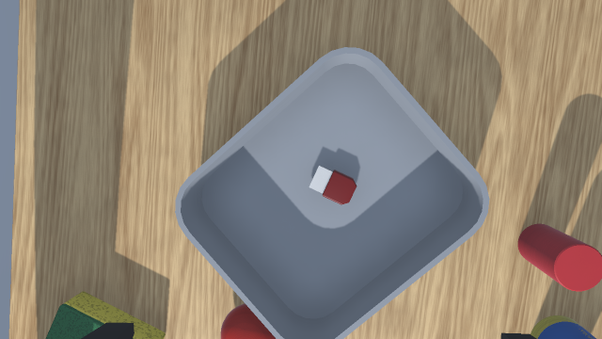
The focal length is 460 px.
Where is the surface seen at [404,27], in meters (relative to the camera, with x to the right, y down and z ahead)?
(0.099, -0.134, 0.440)

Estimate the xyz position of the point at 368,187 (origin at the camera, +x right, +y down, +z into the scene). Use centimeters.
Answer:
(6.6, 1.8, 45.4)

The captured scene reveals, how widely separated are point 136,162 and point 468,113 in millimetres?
333

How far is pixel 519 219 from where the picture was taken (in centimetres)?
44.8

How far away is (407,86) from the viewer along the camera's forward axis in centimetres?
44.5

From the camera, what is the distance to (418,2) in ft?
1.435

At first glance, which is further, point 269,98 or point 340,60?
point 269,98

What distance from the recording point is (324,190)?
44.4 cm

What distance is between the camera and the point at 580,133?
43.6cm

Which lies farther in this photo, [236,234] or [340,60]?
[236,234]

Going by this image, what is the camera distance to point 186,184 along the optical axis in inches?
15.89

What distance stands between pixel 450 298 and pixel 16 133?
474 millimetres

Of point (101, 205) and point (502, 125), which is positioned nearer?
point (502, 125)

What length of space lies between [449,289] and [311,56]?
0.267 metres

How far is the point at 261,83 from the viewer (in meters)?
0.456

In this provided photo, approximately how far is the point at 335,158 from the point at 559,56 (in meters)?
0.228

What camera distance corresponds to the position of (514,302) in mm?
456
